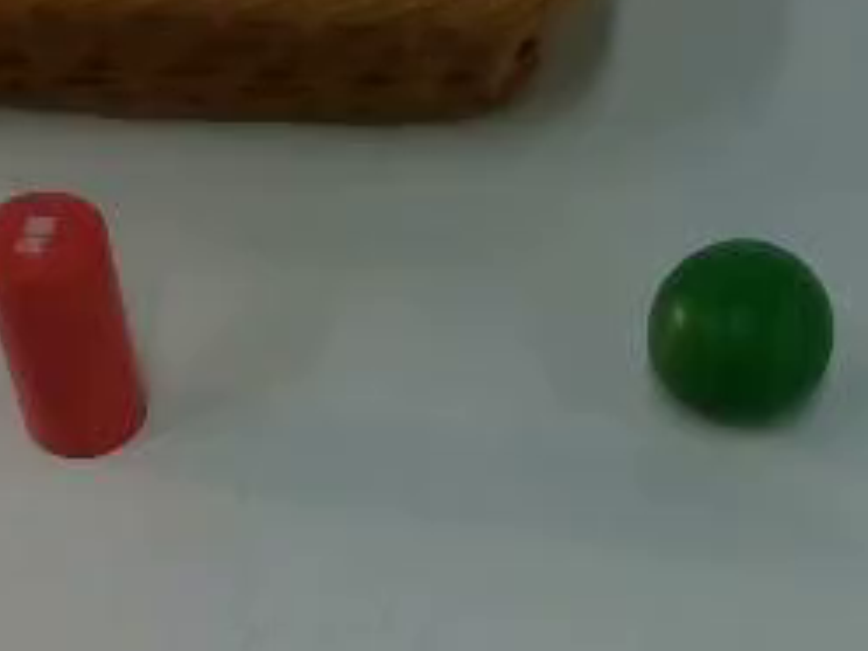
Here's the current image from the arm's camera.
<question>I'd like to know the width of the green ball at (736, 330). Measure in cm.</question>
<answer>about 4.4 centimeters</answer>
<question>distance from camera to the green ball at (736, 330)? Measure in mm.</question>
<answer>about 492 millimeters</answer>
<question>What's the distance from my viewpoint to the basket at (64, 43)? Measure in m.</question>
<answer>about 0.561 meters</answer>
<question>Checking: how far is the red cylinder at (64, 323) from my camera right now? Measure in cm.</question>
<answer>about 47.7 centimeters</answer>
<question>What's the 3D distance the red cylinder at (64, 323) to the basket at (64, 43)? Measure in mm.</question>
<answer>about 118 millimeters</answer>
